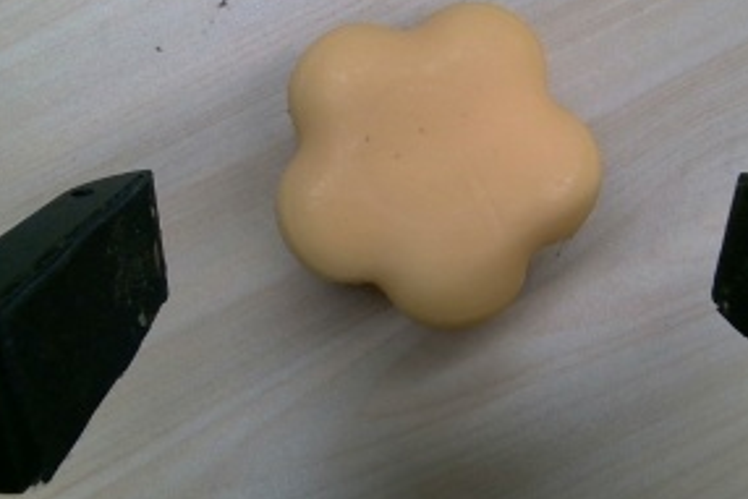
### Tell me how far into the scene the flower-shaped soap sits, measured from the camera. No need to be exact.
The depth is 105 millimetres.

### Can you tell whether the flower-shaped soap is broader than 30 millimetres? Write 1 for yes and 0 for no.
1

